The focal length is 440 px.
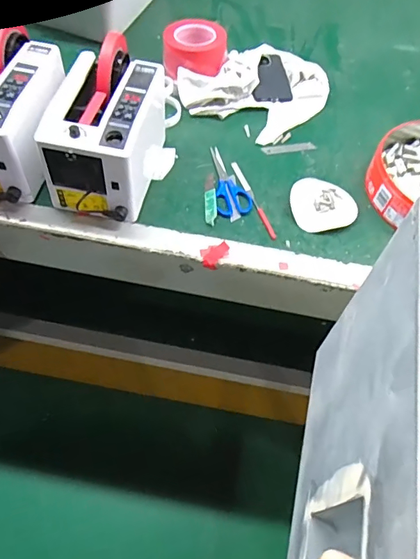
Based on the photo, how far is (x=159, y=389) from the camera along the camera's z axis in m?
1.24

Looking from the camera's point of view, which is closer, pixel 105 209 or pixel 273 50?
pixel 105 209

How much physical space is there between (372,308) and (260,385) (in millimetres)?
843

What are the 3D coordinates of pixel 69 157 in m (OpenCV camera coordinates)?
(-0.189, -0.165, 0.595)

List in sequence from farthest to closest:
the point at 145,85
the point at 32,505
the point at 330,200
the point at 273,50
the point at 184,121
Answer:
the point at 32,505 → the point at 273,50 → the point at 184,121 → the point at 330,200 → the point at 145,85

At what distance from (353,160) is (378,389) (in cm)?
57.8

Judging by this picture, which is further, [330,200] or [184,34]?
[184,34]

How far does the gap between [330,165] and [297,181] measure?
0.291 feet

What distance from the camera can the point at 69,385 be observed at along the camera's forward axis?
1.28m

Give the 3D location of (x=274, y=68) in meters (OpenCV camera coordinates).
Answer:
(0.132, -0.434, 0.908)

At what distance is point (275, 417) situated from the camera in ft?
3.85

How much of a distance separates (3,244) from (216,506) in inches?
33.23

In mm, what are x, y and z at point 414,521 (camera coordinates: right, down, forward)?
(105, 124, 228)

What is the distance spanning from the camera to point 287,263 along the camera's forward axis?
0.66m

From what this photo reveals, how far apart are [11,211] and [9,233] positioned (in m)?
0.03

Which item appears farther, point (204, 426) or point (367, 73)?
point (204, 426)

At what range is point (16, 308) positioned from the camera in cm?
126.2

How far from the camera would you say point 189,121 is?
0.83 meters

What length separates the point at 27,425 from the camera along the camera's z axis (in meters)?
1.24

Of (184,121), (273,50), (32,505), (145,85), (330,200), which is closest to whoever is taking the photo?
(145,85)

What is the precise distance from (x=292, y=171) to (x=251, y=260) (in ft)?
0.72

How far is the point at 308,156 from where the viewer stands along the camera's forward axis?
0.81m

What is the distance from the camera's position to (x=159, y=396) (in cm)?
123.7
